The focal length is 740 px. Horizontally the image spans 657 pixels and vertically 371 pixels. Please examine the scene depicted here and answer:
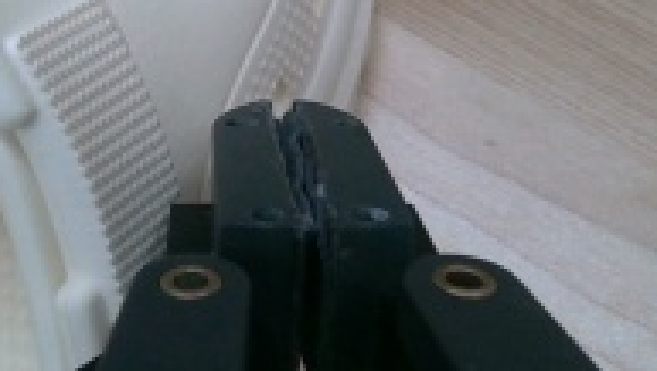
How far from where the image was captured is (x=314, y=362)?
82mm

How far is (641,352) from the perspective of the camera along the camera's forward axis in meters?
0.149

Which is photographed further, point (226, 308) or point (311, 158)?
point (311, 158)

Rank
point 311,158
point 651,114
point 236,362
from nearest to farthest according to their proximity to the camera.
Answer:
point 236,362
point 311,158
point 651,114

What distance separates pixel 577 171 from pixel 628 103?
0.74 inches

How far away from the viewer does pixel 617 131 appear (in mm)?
162

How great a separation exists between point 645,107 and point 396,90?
0.166 feet

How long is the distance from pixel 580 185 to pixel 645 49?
0.112 feet

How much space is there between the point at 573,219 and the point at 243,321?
0.351 ft

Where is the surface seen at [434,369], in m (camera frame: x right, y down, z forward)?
(0.009, 0.016, 0.068)

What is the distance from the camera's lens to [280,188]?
8.4cm

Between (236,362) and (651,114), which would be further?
(651,114)

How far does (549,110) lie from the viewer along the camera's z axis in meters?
0.164

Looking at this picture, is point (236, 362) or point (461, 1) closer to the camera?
point (236, 362)

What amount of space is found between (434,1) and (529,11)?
0.021m

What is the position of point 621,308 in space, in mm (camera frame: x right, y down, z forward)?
(55, 23, 152)

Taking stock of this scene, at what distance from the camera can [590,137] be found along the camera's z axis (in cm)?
16.2

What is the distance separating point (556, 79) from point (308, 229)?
10.2 cm

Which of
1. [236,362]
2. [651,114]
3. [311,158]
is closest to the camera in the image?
[236,362]

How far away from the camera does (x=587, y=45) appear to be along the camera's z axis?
16.8cm

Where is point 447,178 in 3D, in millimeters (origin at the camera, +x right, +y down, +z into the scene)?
(24, -2, 162)

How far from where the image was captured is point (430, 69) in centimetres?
16.9

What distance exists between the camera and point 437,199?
0.161m
